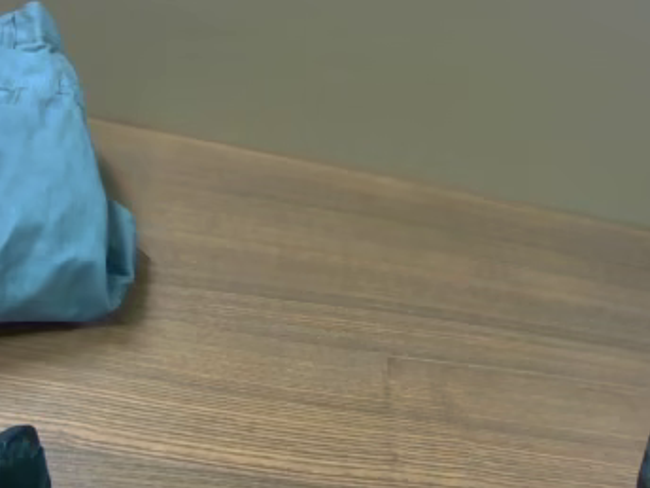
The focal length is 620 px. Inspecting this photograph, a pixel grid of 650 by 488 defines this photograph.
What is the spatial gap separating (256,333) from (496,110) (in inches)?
13.58

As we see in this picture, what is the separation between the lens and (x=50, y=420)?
0.295 meters

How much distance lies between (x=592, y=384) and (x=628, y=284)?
6.66 inches

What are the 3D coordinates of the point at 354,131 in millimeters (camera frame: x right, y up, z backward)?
(29, 110, -598)

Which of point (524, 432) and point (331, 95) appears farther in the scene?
point (331, 95)

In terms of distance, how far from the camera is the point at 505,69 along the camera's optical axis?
0.562 meters

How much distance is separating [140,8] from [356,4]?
18.7cm

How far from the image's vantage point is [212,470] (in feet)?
0.952

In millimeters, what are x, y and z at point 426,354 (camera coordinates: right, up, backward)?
(65, -71, -395)

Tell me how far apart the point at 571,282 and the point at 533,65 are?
20.5 cm

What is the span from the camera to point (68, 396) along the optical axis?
0.310 meters

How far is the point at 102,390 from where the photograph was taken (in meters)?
0.317

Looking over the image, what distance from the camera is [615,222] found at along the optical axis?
0.649m

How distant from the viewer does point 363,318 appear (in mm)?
415

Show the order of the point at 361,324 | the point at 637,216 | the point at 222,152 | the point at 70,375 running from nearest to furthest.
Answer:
1. the point at 70,375
2. the point at 361,324
3. the point at 222,152
4. the point at 637,216

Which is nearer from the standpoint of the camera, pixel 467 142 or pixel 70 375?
pixel 70 375

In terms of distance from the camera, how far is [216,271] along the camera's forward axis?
425 mm

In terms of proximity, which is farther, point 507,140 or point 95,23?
point 507,140

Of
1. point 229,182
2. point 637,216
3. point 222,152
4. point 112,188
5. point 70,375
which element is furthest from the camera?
point 637,216

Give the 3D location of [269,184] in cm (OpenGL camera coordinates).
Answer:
(-5.0, 5.3, -55.4)

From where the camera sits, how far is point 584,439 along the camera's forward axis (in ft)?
1.173

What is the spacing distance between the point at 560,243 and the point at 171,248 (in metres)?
0.360

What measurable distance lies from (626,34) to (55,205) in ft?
1.631
